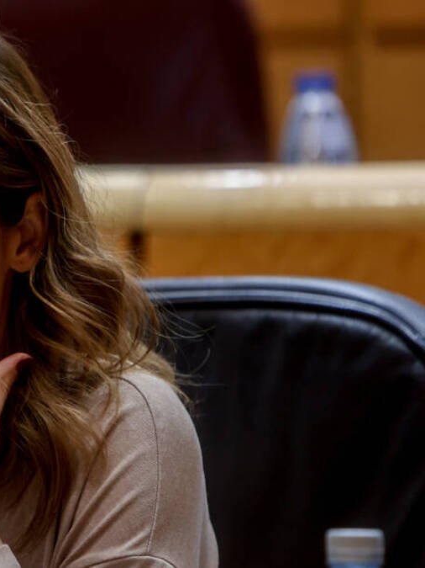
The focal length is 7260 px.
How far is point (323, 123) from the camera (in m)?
6.36
